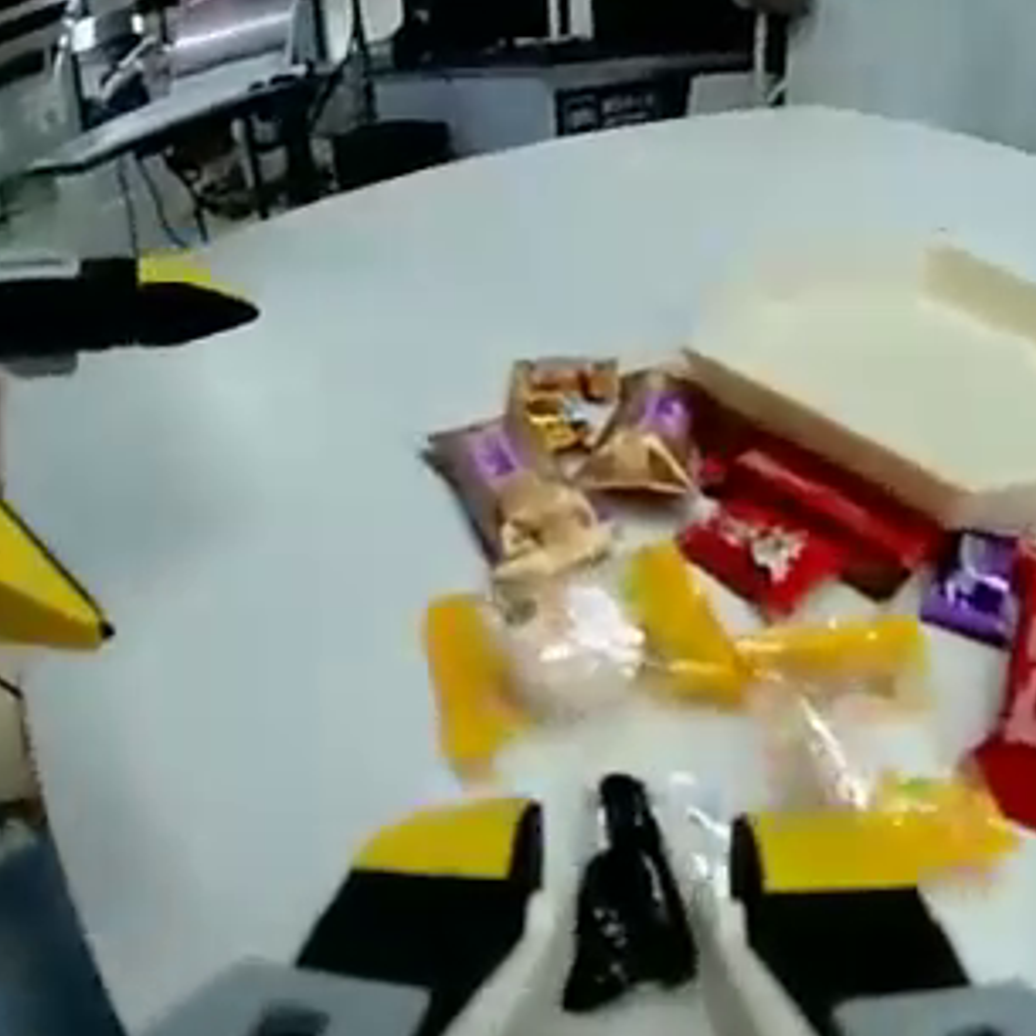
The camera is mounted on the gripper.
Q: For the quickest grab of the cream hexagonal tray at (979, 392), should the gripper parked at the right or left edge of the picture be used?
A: right
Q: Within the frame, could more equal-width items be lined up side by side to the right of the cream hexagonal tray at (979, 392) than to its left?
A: no
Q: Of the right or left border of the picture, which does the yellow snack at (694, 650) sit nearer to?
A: right
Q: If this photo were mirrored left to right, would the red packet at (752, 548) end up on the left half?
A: yes
